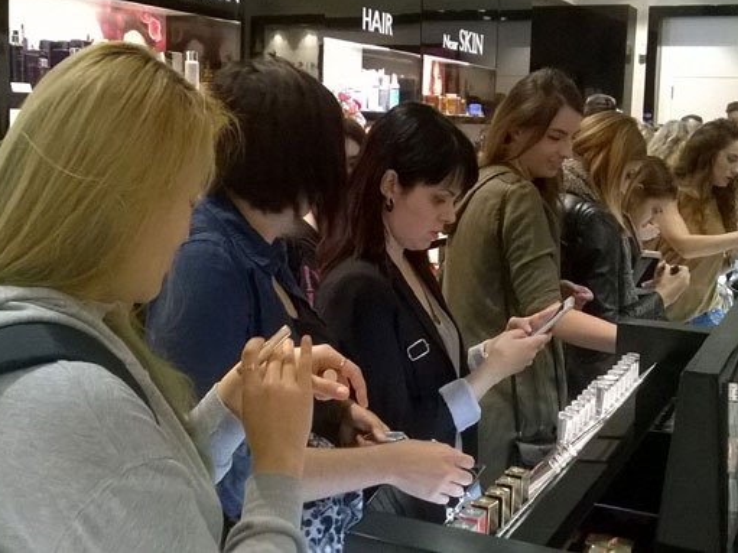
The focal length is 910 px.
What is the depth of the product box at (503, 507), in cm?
107.3
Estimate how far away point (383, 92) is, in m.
5.668
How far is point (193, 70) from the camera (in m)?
3.846
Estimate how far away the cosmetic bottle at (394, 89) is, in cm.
576.2
